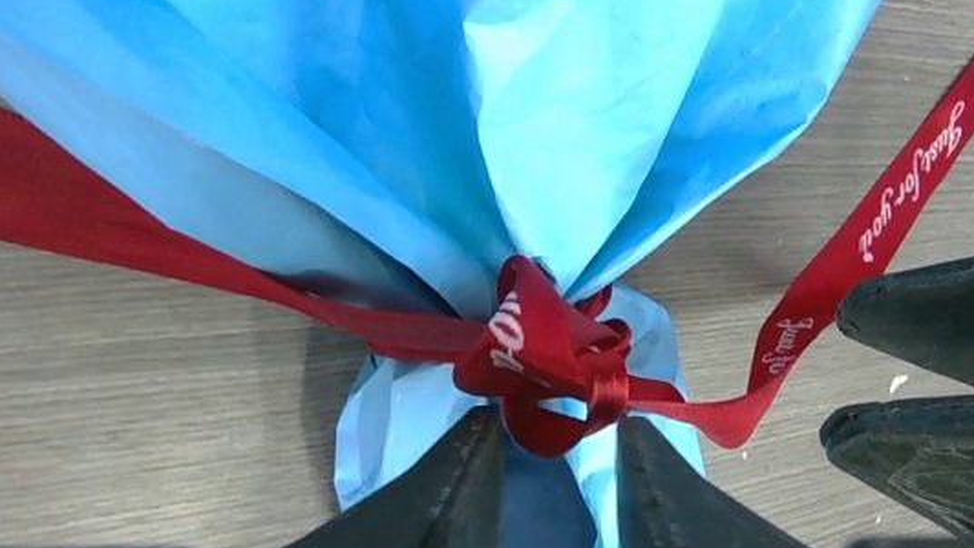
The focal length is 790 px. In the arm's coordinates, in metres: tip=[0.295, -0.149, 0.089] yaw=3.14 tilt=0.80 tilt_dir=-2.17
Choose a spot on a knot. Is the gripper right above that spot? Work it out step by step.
Knot: at (549, 355)
Going straight down, the gripper lands at: (551, 428)
Offset right in the picture ≈ -0.010 m
Offset up in the picture ≈ 0.019 m
Picture right, in the arm's axes = (cos(yaw), sin(yaw)) = (cos(3.14), sin(3.14)) = (-1.000, 0.002)
Picture up, in the arm's axes = (-sin(yaw), cos(yaw)) = (-0.002, -1.000)
Move = offset right × picture right + offset up × picture up = -0.010 × (-1.000, 0.002) + 0.019 × (-0.002, -1.000) = (0.010, -0.019) m
Target = tip + move = (0.295, -0.149) + (0.010, -0.019) = (0.305, -0.168) m
Length of the move = √(0.010² + (-0.019)²) = 0.021 m
Lined up (within 0.02 m)? 0.021 ≥ 0.02, so no
